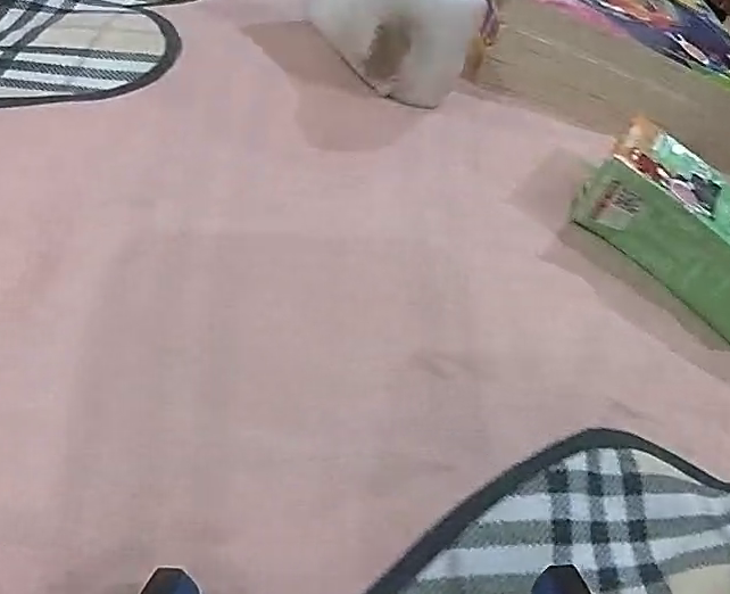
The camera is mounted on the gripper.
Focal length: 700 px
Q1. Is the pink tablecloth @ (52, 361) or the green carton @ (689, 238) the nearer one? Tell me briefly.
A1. The pink tablecloth, I think.

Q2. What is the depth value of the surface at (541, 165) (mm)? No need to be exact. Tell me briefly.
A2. It's 262 mm away.

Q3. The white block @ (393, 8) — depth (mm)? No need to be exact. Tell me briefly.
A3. Its depth is about 239 mm.

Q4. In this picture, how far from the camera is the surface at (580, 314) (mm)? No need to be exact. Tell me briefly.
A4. It's about 207 mm away.

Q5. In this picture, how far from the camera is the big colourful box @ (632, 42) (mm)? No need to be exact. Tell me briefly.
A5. Somewhere near 292 mm.

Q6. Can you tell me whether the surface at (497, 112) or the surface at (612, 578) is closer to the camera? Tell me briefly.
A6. The nearer one is the surface at (612, 578).

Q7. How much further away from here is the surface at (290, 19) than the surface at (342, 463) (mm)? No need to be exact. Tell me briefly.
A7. That's about 144 mm.

